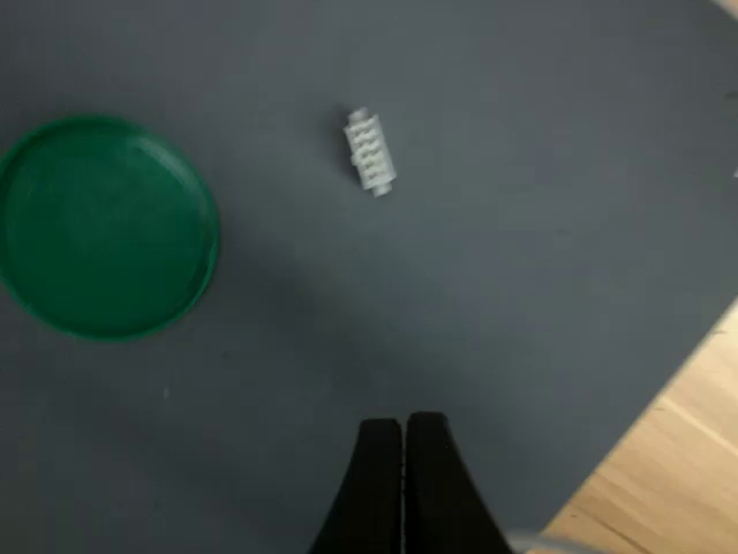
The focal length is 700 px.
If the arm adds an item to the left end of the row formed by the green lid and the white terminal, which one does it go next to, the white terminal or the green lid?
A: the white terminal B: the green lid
B

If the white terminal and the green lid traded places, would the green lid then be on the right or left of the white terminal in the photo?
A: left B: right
B

